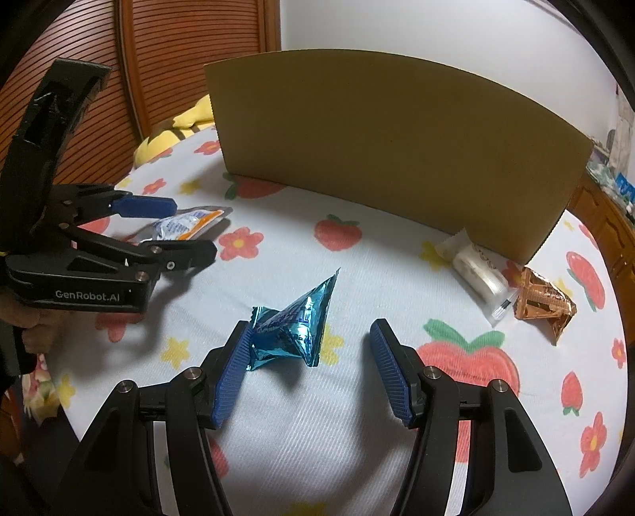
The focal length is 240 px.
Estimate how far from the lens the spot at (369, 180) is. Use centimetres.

17.2 cm

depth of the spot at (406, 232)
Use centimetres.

17.3 cm

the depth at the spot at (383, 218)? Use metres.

0.183 m

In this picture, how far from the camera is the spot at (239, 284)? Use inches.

5.8 in

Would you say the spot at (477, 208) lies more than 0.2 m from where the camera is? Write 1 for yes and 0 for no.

0

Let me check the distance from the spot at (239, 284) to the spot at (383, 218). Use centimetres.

11.7 cm

